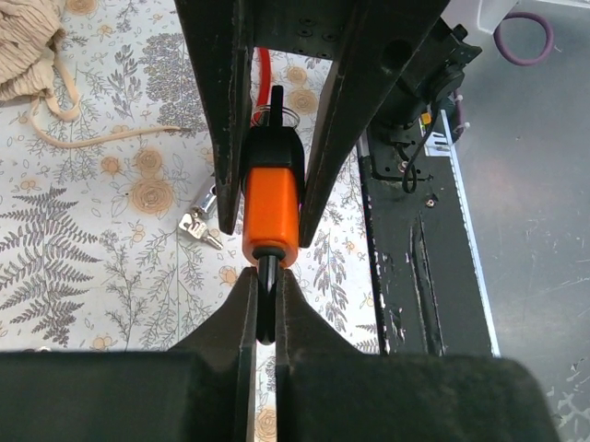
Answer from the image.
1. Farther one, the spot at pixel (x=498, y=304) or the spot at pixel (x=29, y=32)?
the spot at pixel (x=498, y=304)
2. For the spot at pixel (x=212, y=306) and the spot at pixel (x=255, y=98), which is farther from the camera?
the spot at pixel (x=255, y=98)
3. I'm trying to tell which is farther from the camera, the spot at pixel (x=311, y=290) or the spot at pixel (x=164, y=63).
the spot at pixel (x=164, y=63)
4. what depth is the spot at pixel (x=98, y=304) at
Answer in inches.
approximately 14.1 inches
